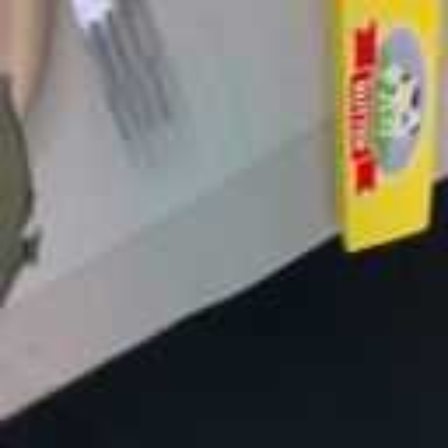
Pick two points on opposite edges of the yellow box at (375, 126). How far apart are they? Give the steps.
Actual size ≈ 3.5 cm
Opposite edges: (337, 126), (432, 126)
Size in the image = 432 - 337 = 95 px
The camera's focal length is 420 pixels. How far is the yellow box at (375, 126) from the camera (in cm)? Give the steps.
Distance = focal length · actual size / size in the image = 420 · 3.5 / 95 = 15.5 cm
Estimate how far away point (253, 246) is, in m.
0.185
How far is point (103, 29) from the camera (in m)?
0.156
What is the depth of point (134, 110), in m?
0.167
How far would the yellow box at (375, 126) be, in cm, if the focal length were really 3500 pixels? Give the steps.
Distance = focal length · actual size / size in the image = 3500 · 3.5 / 95 = 128.9 cm
